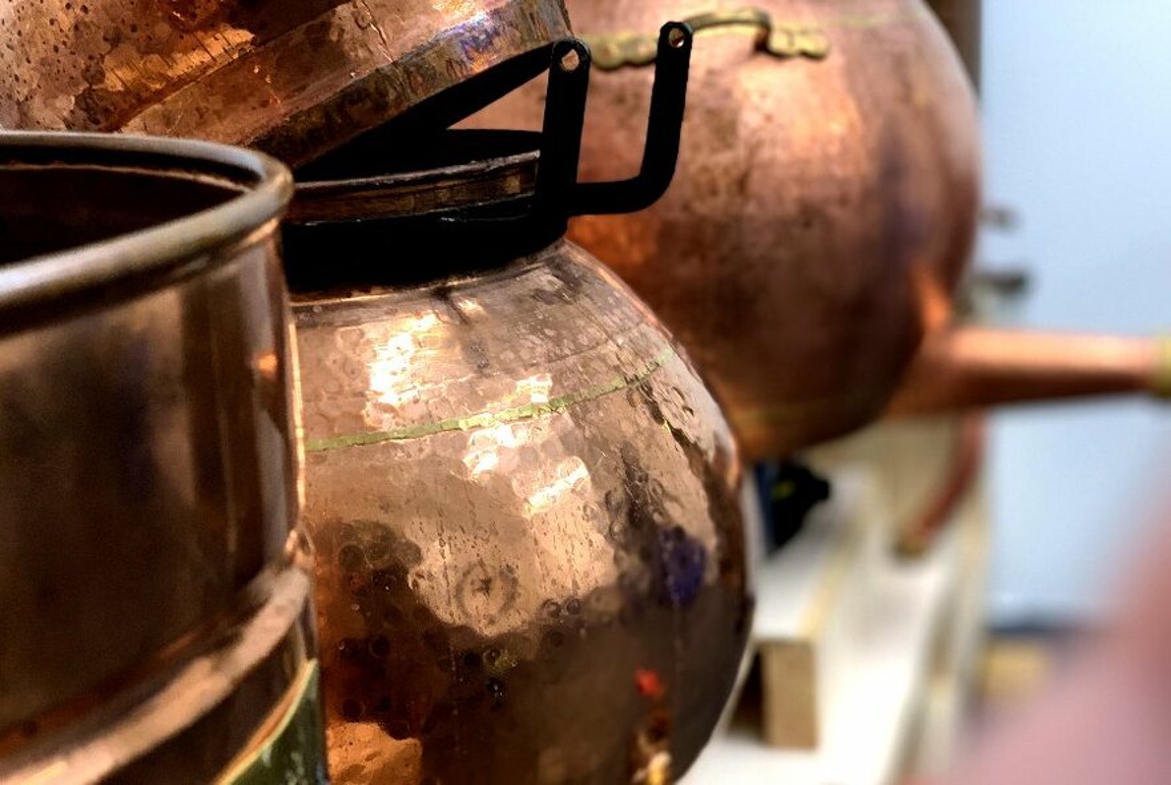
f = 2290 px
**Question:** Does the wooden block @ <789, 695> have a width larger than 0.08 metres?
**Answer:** no

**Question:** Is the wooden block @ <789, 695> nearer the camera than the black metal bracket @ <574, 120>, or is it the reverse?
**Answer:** black metal bracket

